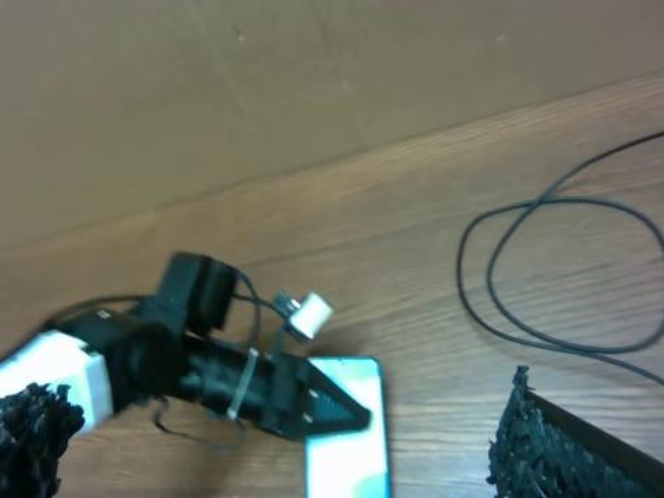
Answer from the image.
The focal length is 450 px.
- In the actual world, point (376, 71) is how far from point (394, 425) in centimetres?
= 42.1
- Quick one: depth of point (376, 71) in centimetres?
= 58.0
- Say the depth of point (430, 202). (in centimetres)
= 58.7
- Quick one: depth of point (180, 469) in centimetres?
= 49.1
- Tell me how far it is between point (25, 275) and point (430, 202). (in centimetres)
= 73.8
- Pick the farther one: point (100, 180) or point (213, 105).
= point (100, 180)
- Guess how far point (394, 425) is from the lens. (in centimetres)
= 45.1
